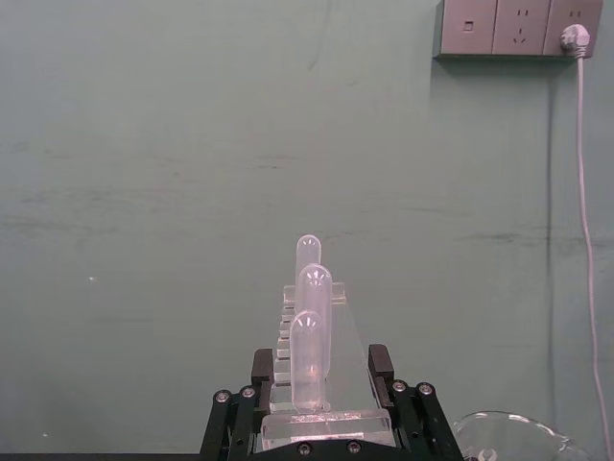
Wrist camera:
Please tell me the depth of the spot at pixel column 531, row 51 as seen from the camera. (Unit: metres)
Roughly 0.617 metres
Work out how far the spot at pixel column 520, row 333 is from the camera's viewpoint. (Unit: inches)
Roughly 29.1 inches
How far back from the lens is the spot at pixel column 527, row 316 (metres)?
Roughly 0.730 metres
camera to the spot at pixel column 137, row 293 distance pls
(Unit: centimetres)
Roughly 73.0 centimetres
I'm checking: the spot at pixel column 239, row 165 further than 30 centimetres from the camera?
Yep
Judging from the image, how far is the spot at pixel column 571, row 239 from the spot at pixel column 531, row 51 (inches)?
Roughly 13.8 inches
